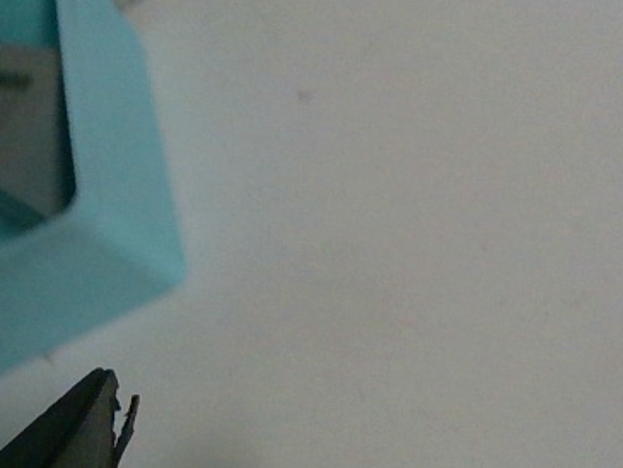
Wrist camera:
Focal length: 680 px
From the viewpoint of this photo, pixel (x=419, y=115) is 38.1 centimetres away.
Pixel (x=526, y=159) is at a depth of 34.6 centimetres.
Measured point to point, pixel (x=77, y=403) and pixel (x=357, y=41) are 36.5 centimetres apart.
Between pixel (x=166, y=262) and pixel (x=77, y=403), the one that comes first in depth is pixel (x=77, y=403).
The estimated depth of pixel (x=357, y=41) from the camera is 41.9 centimetres.
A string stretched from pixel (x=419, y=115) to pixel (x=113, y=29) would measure 20.5 centimetres.
